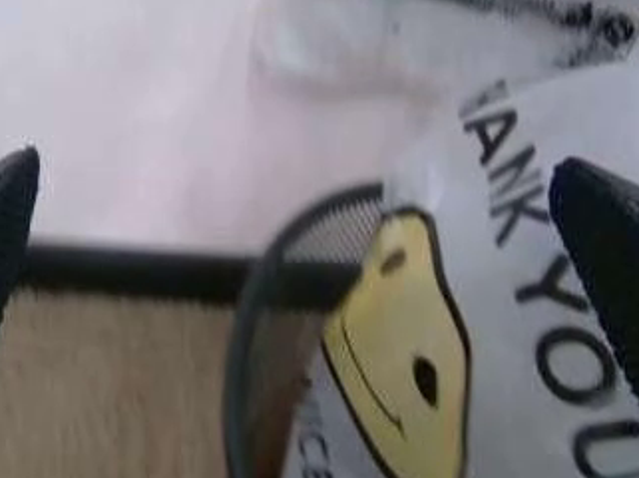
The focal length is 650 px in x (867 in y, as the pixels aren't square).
The spot at pixel <148, 297> lies at roughly 60.6 centimeters from the camera.
The 3D distance between the spot at pixel <385, 64> and the spot at pixel <425, 194> comes to 19.9 centimeters.
The real-world distance between the spot at pixel <118, 230> and the spot at pixel <148, 297> is approximately 6.9 centimeters.
Looking through the camera, the spot at pixel <425, 194> is about 31.3 centimeters away.
